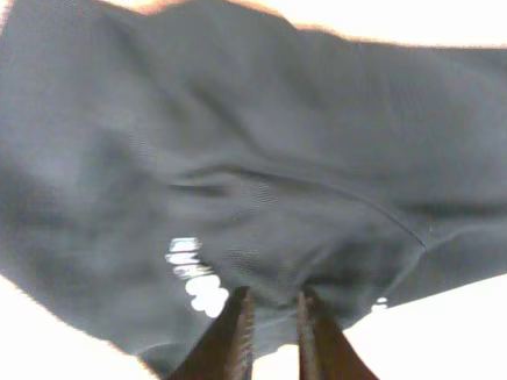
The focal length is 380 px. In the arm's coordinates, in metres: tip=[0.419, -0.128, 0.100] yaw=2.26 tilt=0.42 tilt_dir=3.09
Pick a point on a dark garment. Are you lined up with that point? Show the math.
Dark garment: pixel (372, 170)
Going straight down, the gripper lands at: (216, 203)
Gap right in the picture ≈ 0.093 m
Gap up in the picture ≈ 0.015 m
Picture right, in the arm's axes = (cos(yaw), sin(yaw)) = (cos(2.26), sin(2.26)) = (-0.636, 0.772)
Picture up, in the arm's axes = (-sin(yaw), cos(yaw)) = (-0.772, -0.636)
Move = gap right × picture right + gap up × picture up = 0.093 × (-0.636, 0.772) + 0.015 × (-0.772, -0.636) = (-0.071, 0.062) m
Target = tip + move = (0.419, -0.128) + (-0.071, 0.062) = (0.348, -0.066) m
Length of the move = √((-0.071)² + 0.062²) = 0.094 m
Lined up (within 0.02 m)? 0.094 ≥ 0.02, so no
